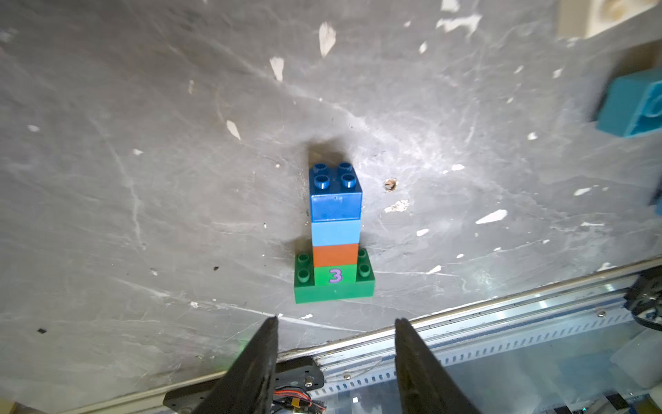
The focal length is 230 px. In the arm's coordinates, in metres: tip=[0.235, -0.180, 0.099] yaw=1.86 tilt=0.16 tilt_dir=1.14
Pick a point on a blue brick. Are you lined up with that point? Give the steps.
Blue brick: at (336, 200)
Where the gripper would land: (320, 228)
Gap right in the image ≈ 0.010 m
Gap up in the image ≈ 0.019 m
Image right, in the arm's axes = (cos(yaw), sin(yaw)) = (cos(1.86), sin(1.86)) = (-0.285, 0.958)
Image up, in the arm's axes = (-sin(yaw), cos(yaw)) = (-0.958, -0.285)
Move = gap right × image right + gap up × image up = 0.010 × (-0.285, 0.958) + 0.019 × (-0.958, -0.285) = (-0.021, 0.004) m
New position = tip + move = (0.235, -0.180) + (-0.021, 0.004) = (0.214, -0.176) m
Length of the move = √((-0.021)² + 0.004²) = 0.021 m
Lined up (within 0.02 m)? 0.021 ≥ 0.02, so no
